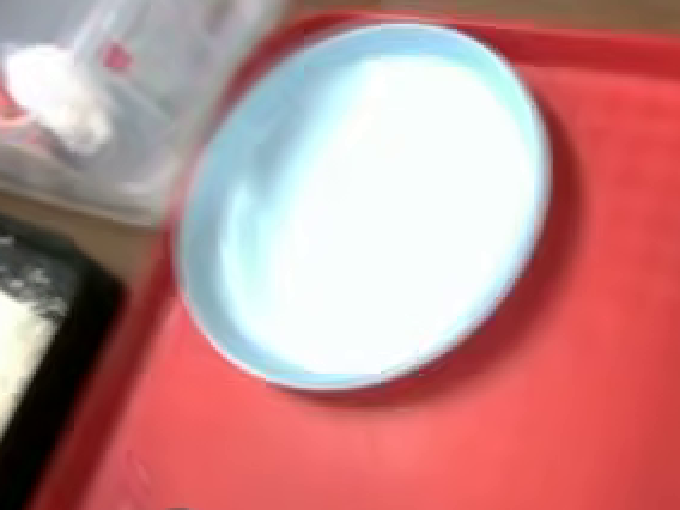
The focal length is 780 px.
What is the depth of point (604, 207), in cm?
33.5
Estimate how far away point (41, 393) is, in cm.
37.6
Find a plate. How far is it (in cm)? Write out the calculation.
Pixel: (374, 173)
Endpoints: (254, 374), (476, 41)
Size in pixels = sqrt((476 - 254)**2 + (374 - 41)**2) = 400 px
Actual size ~ 18.5 cm
Distance from the camera = focal length * actual size / size in pixels = 780 * 18.5 / 400 = 36.1 cm
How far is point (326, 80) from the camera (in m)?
0.40
